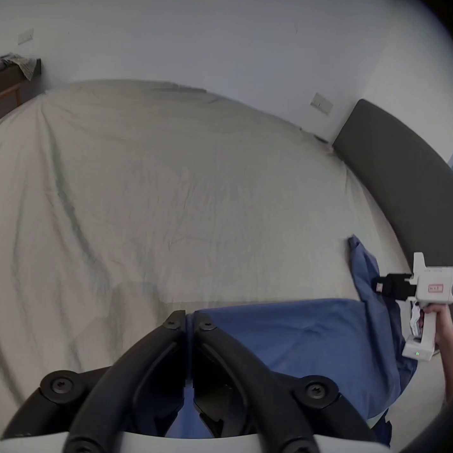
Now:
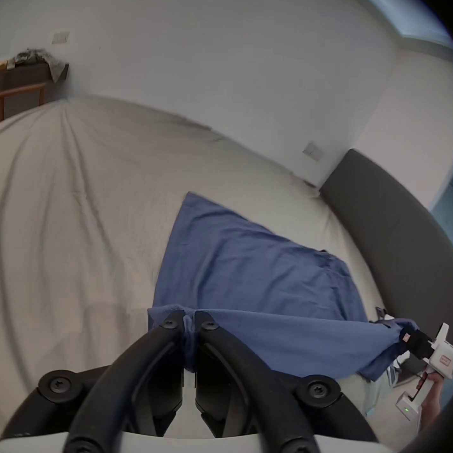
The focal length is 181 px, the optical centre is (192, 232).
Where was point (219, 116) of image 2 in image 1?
[212, 77]
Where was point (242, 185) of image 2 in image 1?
[248, 146]
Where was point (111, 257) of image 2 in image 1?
[91, 263]
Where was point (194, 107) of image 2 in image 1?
[182, 72]
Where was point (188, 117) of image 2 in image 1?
[179, 83]
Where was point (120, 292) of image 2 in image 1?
[106, 307]
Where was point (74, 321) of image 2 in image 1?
[59, 348]
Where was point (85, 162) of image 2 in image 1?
[60, 152]
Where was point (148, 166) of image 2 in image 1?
[133, 140]
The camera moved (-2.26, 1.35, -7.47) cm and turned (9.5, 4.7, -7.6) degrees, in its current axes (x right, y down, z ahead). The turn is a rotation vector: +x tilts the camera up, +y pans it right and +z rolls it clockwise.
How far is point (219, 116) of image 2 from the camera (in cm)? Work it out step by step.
In image 1: (212, 77)
Lens distortion: too large to triangulate
Depth by eye ≈ 105.9 cm
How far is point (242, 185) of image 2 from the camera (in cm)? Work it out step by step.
In image 1: (248, 146)
Lens distortion: too large to triangulate
Depth by eye ≈ 62.2 cm
